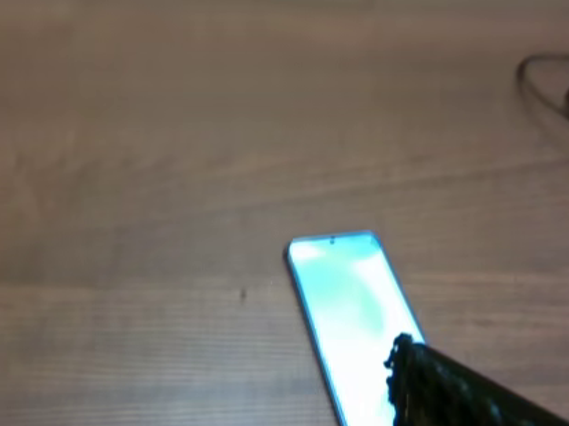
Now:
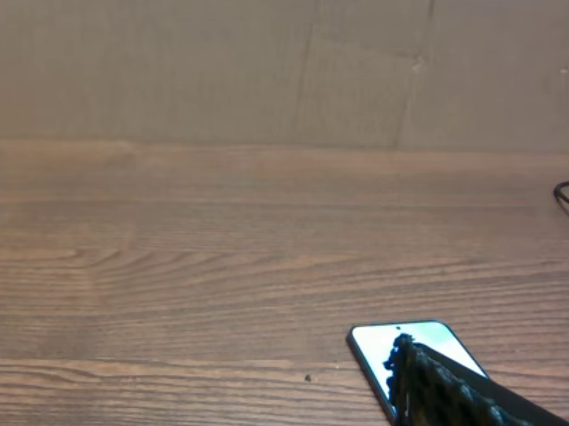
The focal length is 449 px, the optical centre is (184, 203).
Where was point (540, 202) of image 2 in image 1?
[502, 82]
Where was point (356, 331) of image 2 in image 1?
[293, 247]
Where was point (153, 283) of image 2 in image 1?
[99, 196]
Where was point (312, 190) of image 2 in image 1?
[271, 70]
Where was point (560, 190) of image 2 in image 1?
[525, 66]
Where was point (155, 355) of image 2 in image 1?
[102, 277]
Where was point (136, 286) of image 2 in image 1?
[82, 200]
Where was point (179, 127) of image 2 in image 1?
out of view
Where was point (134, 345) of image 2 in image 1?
[81, 268]
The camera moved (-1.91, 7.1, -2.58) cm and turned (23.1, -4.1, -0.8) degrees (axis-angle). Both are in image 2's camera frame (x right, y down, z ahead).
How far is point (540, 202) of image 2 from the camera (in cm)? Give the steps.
Match in image 1: (502, 82)
Lens distortion: too large to triangulate
Estimated depth ≈ 50.1 cm
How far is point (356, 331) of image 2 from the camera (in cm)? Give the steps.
Match in image 1: (293, 247)
Lens distortion: small
Corrected for the turn = (293, 247) rotated by (-23.1, 4.1, 0.8) degrees = (344, 454)
Parallax in y = 454 − 331 = 123 px
Pixels from centre = 454 − 203 = 251 px
Depth = (focal length × move down − pixels from centre × move ahead) ÷ parallax = (449 × 7.1 − 251 × (-2.58)) ÷ 123 = (3187.9 − (-647.58)) ÷ 123 = 3835.48 ÷ 123 = 31.2 cm
